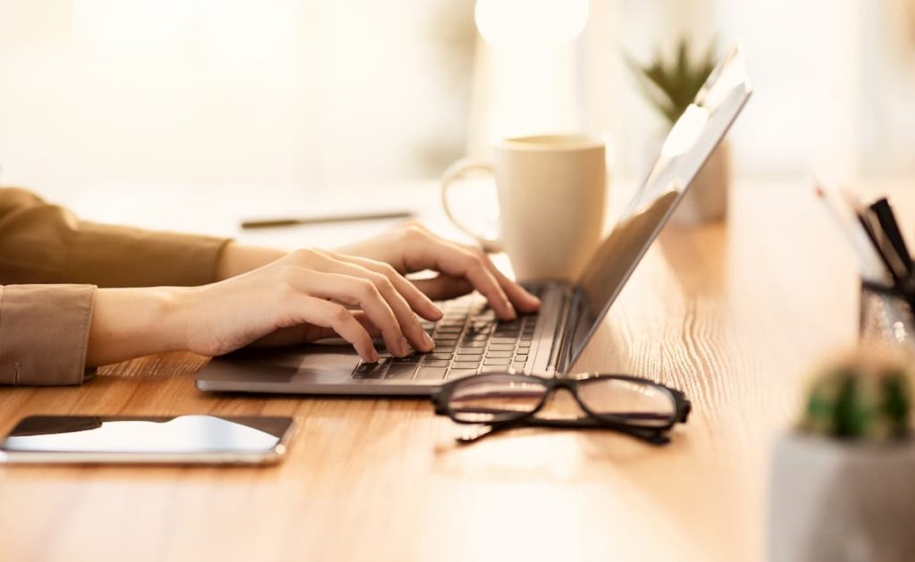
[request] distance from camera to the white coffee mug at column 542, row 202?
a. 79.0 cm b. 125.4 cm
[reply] b
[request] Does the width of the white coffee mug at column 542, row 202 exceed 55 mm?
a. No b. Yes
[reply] b
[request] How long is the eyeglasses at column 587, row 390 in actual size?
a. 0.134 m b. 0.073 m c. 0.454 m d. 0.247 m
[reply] a
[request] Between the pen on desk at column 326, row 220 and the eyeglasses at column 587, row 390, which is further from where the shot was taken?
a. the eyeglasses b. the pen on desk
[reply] b
